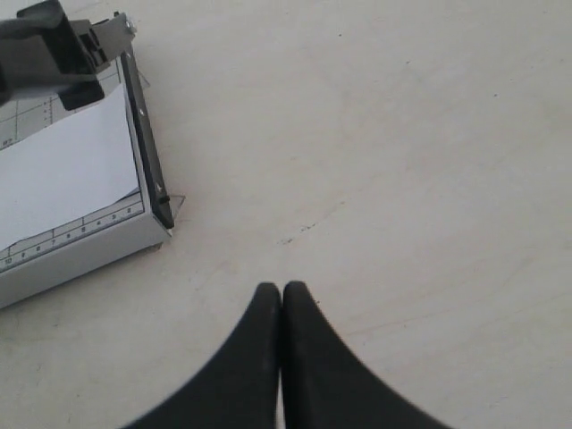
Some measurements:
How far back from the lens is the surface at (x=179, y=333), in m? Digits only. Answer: 0.27
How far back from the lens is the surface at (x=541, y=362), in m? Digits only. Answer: 0.22
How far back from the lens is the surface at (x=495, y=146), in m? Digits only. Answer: 0.29
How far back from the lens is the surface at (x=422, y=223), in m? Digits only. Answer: 0.27
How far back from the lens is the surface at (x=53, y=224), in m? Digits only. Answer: 0.29
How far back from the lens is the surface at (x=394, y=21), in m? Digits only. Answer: 0.38
